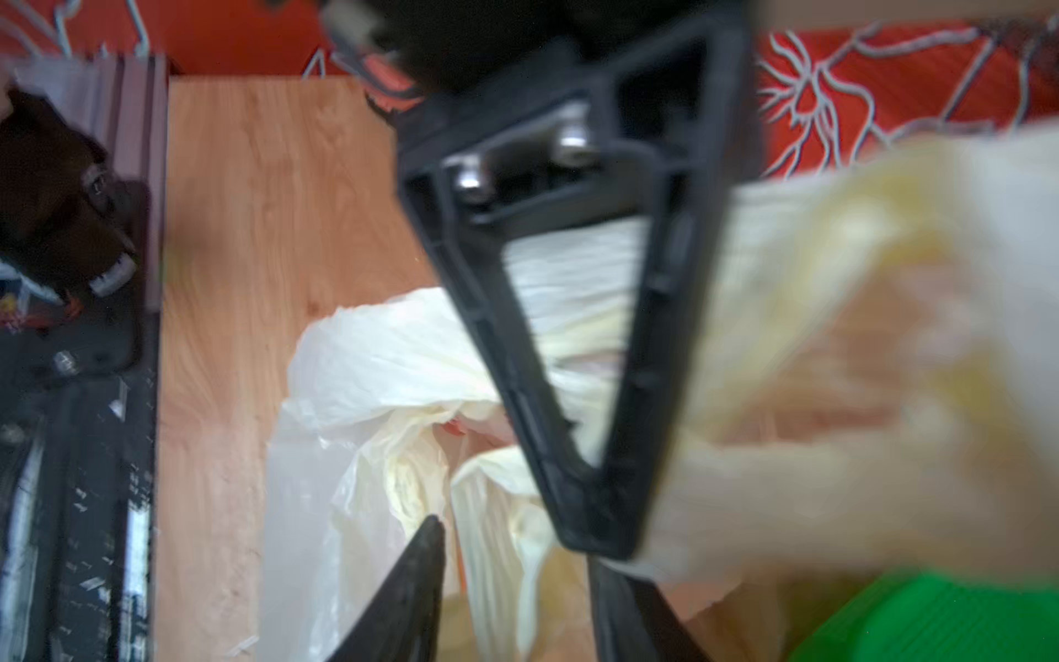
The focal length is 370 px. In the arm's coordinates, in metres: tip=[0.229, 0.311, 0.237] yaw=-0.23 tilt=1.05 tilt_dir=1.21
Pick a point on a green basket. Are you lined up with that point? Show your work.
Green basket: at (921, 617)
Spot straight below the gripper: (520, 534)
Error right in the picture ≈ 0.285 m
Error up in the picture ≈ -0.027 m
Picture right, in the arm's axes = (cos(yaw), sin(yaw)) = (cos(-0.23), sin(-0.23)) = (0.974, -0.228)
Picture up, in the arm's axes = (-sin(yaw), cos(yaw)) = (0.228, 0.974)
Move = error right · picture right + error up · picture up = 0.285 · (0.974, -0.228) + (-0.027) · (0.228, 0.974) = (0.271, -0.091) m
Target = tip + move = (0.229, 0.311) + (0.271, -0.091) = (0.500, 0.220) m
Length of the move = √(0.271² + (-0.091)²) = 0.286 m
Lined up (within 0.02 m)? 0.286 ≥ 0.02, so no
